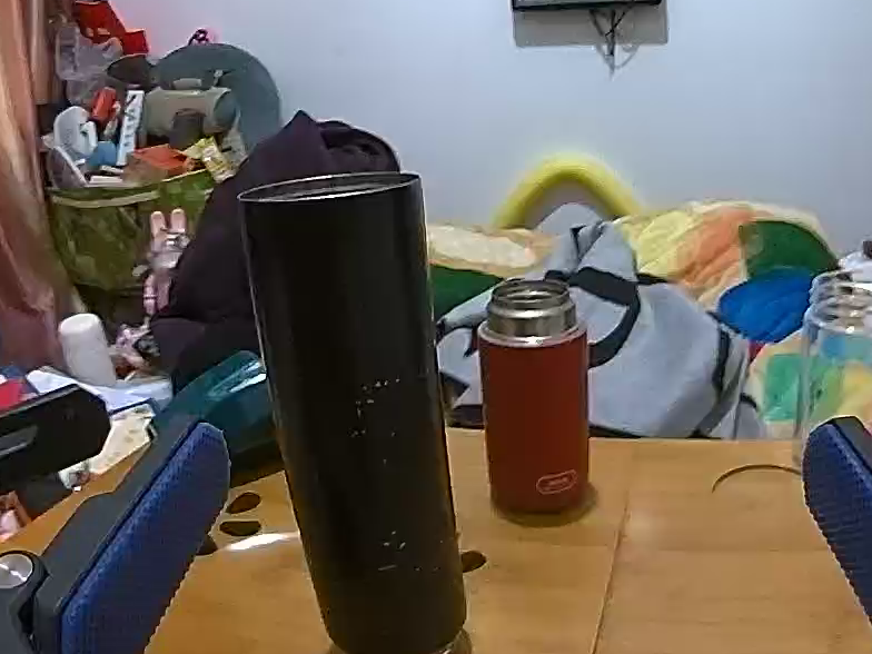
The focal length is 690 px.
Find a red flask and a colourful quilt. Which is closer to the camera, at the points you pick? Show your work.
Red flask: at (534, 396), depth ≈ 36.3 cm
Colourful quilt: at (704, 274), depth ≈ 100.6 cm
Compare the depths: 36.3 < 100.6
Answer: red flask
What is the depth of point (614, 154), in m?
1.889
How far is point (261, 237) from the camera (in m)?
0.208
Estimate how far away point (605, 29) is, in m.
1.799
